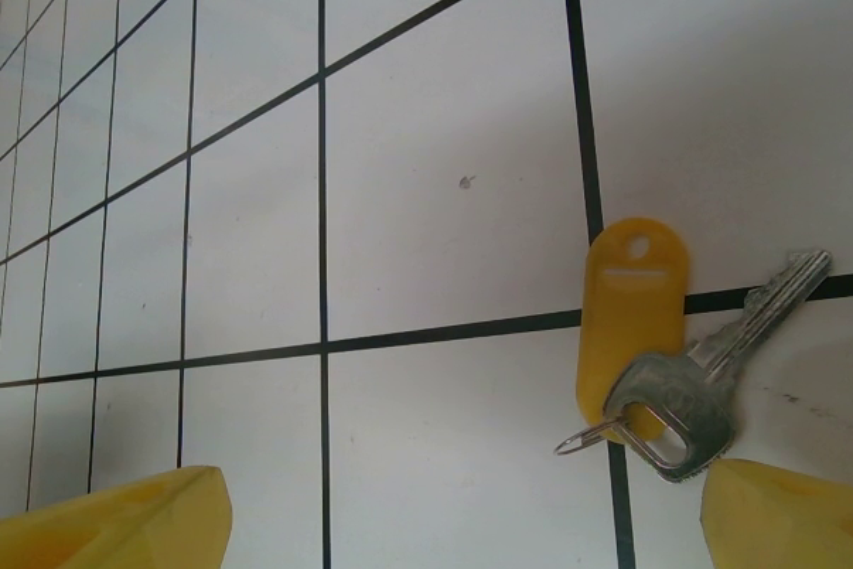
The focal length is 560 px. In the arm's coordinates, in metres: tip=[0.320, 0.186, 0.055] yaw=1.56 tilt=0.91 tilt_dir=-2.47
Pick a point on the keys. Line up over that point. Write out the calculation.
Keys: pixel (679, 399)
Going straight down, the gripper lands at: (585, 465)
Error right in the picture: about 0.023 m
Error up in the picture: about 0.014 m
Picture right, in the arm's axes = (cos(yaw), sin(yaw)) = (cos(1.56), sin(1.56)) = (0.011, 1.000)
Picture up, in the arm's axes = (-sin(yaw), cos(yaw)) = (-1.000, 0.011)
Move = error right * picture right + error up * picture up = 0.023 * (0.011, 1.000) + 0.014 * (-1.000, 0.011) = (-0.014, 0.023) m
Goal = tip + move = (0.320, 0.186) + (-0.014, 0.023) = (0.306, 0.209) m
Distance to move = sqrt((-0.014)^2 + 0.023^2) = 0.027 m
Lined up before moving (within 0.02 m)? 0.027 >= 0.02, so no
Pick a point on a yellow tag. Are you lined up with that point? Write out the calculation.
Yellow tag: pixel (633, 312)
Going straight down, the gripper lands at: (585, 465)
Error right in the picture: about 0.015 m
Error up in the picture: about 0.033 m
Picture right, in the arm's axes = (cos(yaw), sin(yaw)) = (cos(1.56), sin(1.56)) = (0.011, 1.000)
Picture up, in the arm's axes = (-sin(yaw), cos(yaw)) = (-1.000, 0.011)
Move = error right * picture right + error up * picture up = 0.015 * (0.011, 1.000) + 0.033 * (-1.000, 0.011) = (-0.033, 0.015) m
Goal = tip + move = (0.320, 0.186) + (-0.033, 0.015) = (0.287, 0.201) m
Distance to move = sqrt((-0.033)^2 + 0.015^2) = 0.036 m
Lined up (within 0.02 m)? 0.036 >= 0.02, so no
